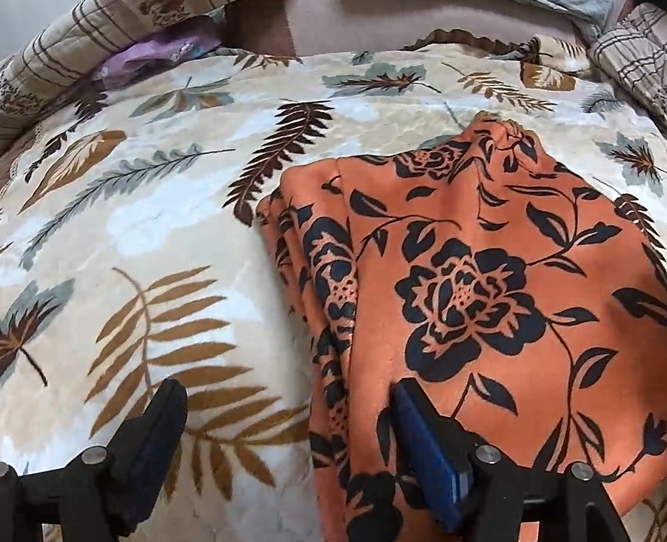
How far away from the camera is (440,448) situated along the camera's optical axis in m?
0.078

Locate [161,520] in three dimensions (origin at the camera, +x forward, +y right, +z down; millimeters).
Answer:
(124, -79, 121)

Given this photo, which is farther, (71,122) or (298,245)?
(71,122)

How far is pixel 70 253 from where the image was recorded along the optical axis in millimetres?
248

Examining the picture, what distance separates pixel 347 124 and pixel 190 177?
0.563ft

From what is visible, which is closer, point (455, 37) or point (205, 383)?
point (205, 383)

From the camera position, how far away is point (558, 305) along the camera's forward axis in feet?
0.475

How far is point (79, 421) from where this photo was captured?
15.1 cm

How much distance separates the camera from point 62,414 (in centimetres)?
15.3

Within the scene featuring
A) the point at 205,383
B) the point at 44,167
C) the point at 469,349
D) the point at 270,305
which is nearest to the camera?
the point at 469,349

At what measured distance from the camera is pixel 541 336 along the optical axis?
0.444 ft

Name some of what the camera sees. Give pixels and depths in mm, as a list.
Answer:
- leaf-patterned blanket [112, 241]: 256 mm
- purple cloth [153, 53]: 416 mm

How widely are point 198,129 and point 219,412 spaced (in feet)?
1.082

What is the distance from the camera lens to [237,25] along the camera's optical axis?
50.7 centimetres

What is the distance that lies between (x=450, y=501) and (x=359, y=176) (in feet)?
0.608

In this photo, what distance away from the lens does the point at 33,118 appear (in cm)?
41.5

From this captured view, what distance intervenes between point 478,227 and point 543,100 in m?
0.405

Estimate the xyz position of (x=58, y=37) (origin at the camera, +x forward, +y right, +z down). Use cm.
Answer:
(30.7, -37.3, -35.0)
